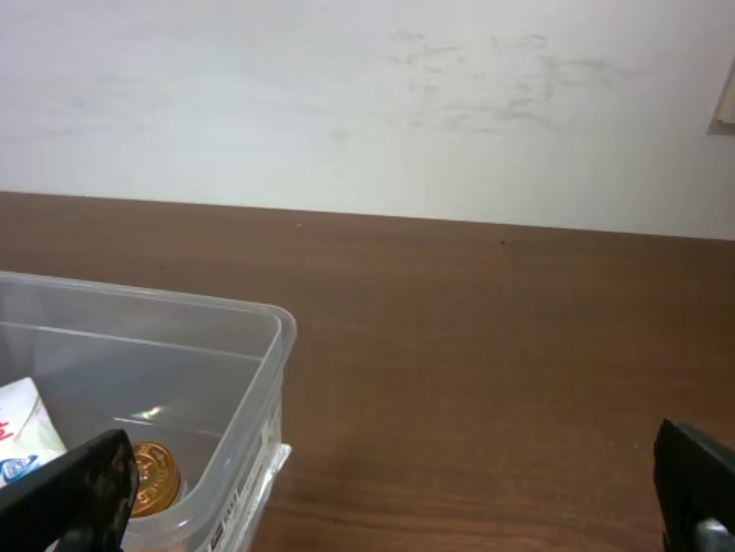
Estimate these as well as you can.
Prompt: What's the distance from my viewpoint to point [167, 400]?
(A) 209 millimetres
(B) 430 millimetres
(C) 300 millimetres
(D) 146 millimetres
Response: C

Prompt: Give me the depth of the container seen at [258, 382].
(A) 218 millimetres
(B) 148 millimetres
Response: A

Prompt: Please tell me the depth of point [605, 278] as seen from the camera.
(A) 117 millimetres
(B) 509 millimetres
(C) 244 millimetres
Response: B

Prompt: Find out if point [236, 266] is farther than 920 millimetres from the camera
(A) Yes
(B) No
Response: B

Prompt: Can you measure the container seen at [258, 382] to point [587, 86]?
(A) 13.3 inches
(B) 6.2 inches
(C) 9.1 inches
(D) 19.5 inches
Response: D

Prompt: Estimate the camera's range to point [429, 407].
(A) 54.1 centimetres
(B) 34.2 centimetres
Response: B

